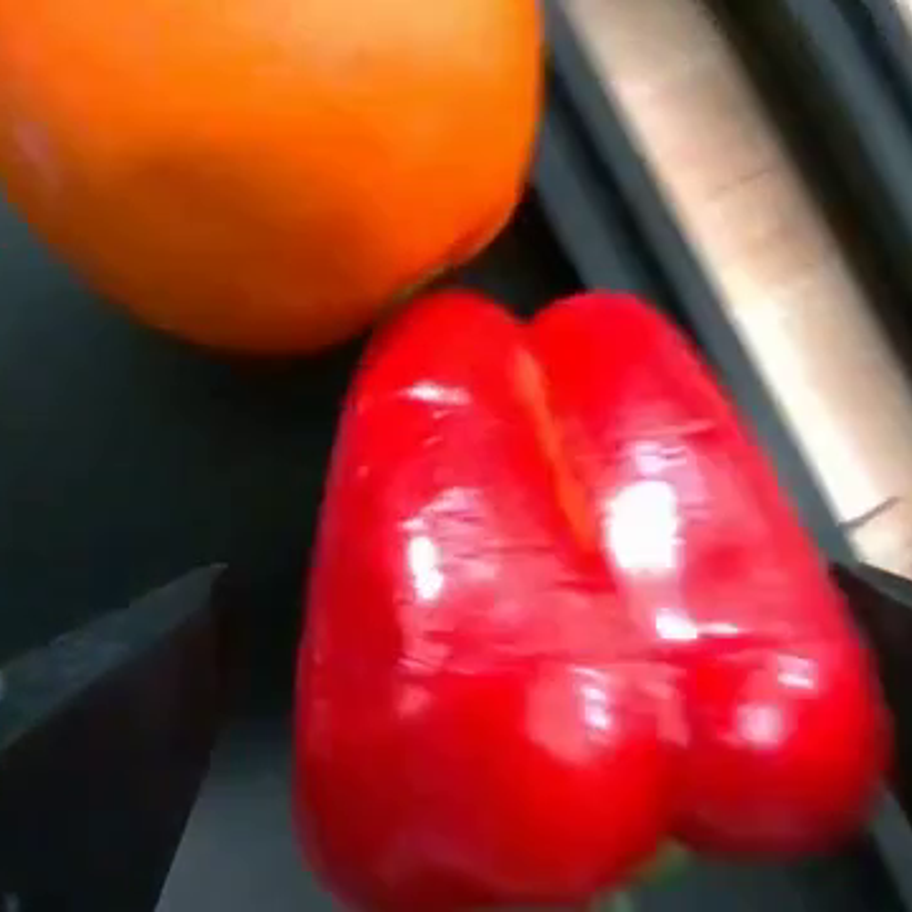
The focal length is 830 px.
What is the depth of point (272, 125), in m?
0.085
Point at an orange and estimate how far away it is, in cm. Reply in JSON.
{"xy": [259, 153], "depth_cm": 8.6}
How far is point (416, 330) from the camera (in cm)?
10.2
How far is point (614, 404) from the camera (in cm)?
9.6
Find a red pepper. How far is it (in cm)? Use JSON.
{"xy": [591, 695], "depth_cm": 7.6}
